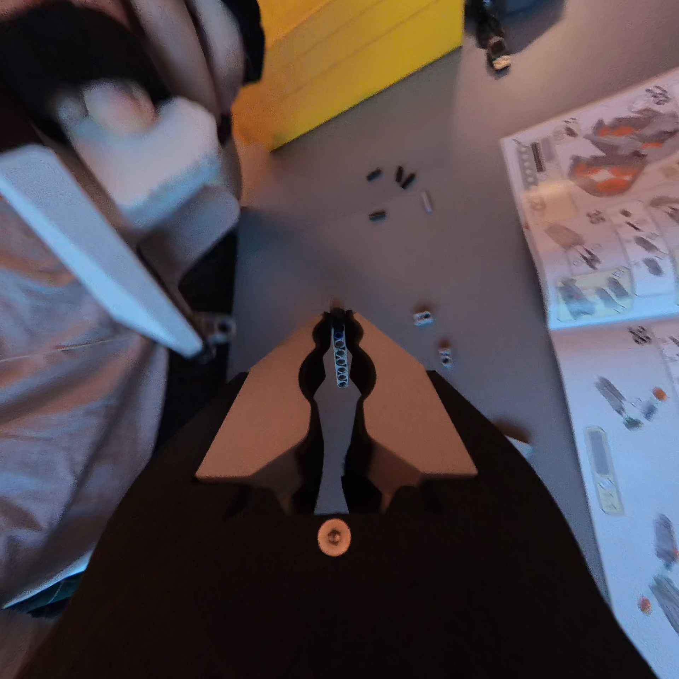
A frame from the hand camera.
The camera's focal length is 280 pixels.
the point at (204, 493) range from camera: 6.1 cm
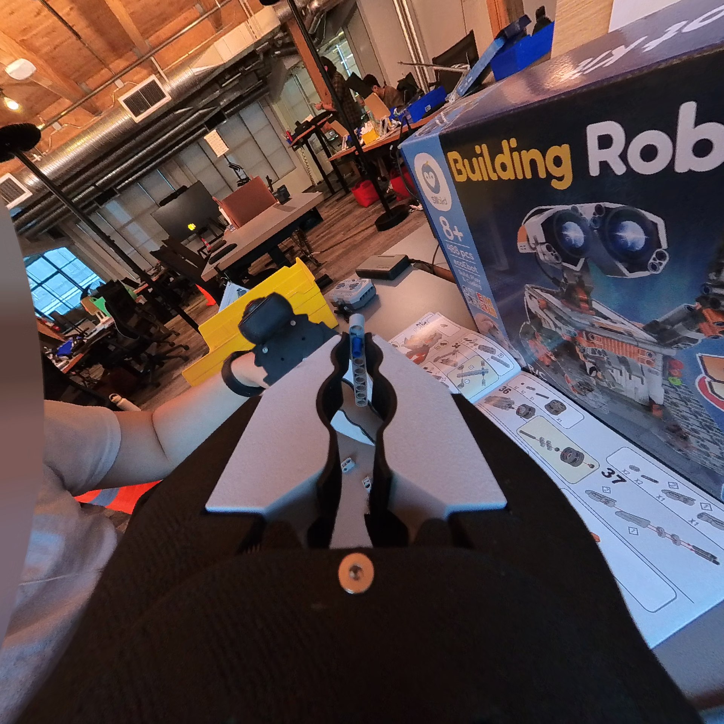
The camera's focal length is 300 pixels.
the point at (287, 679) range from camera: 4.0 cm
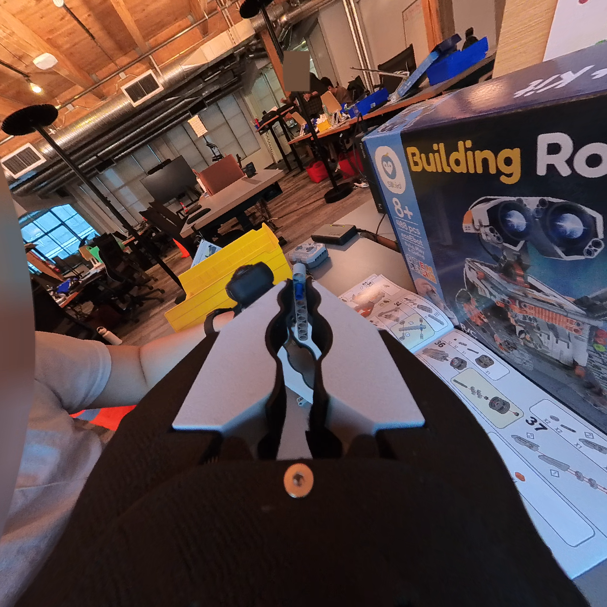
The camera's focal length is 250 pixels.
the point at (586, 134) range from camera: 9.7 cm
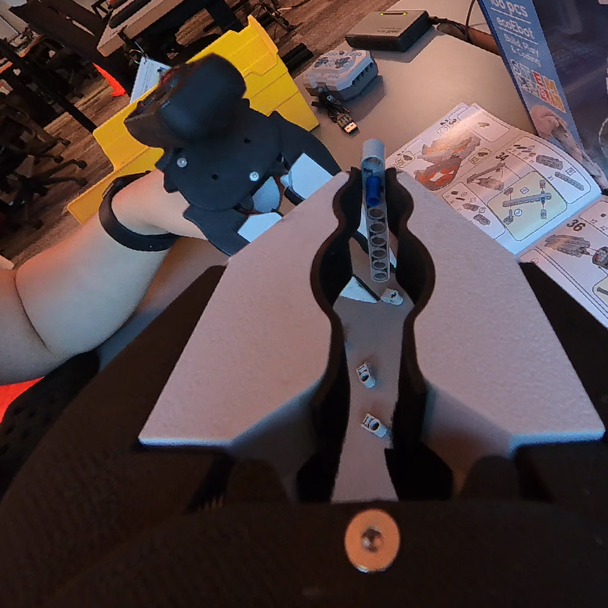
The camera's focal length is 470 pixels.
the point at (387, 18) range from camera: 55.2 cm
